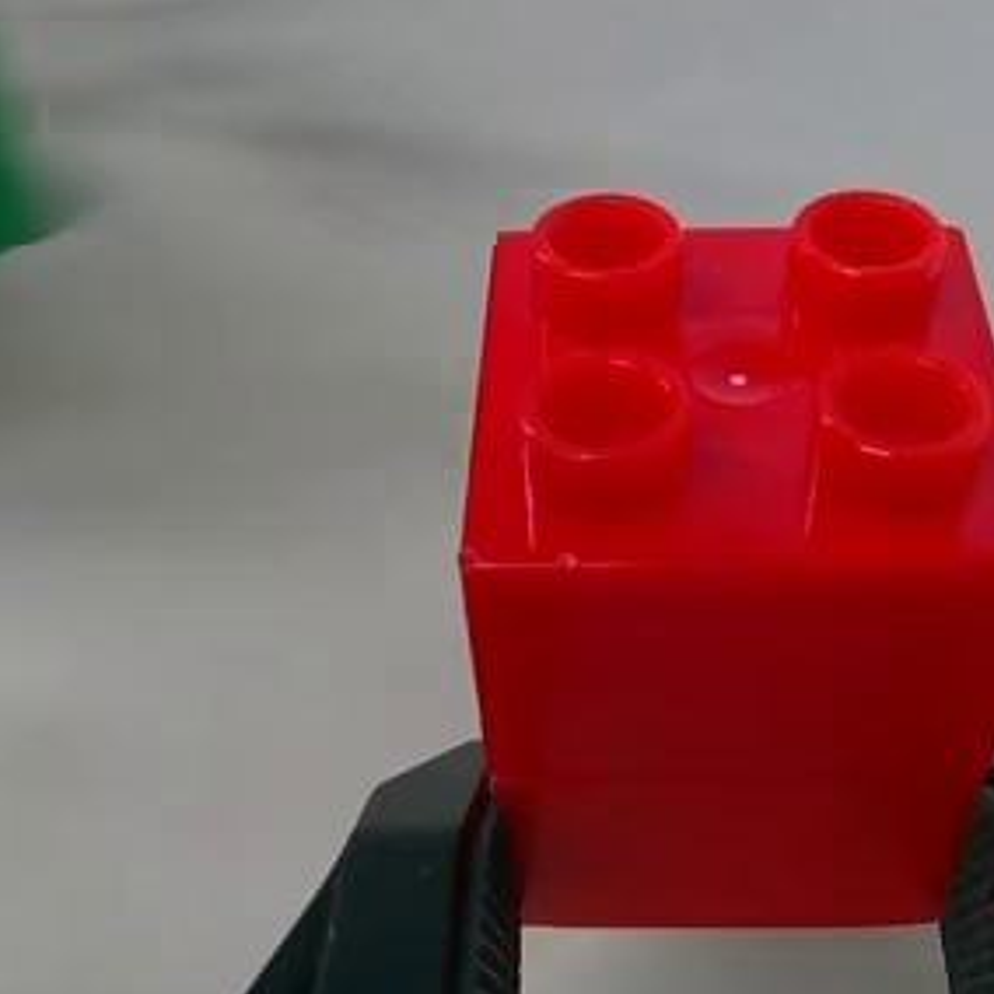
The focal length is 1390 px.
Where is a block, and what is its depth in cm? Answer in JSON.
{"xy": [761, 551], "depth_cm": 7.3}
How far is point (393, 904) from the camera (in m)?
0.07
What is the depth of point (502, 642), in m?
0.08
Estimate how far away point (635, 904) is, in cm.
9.3
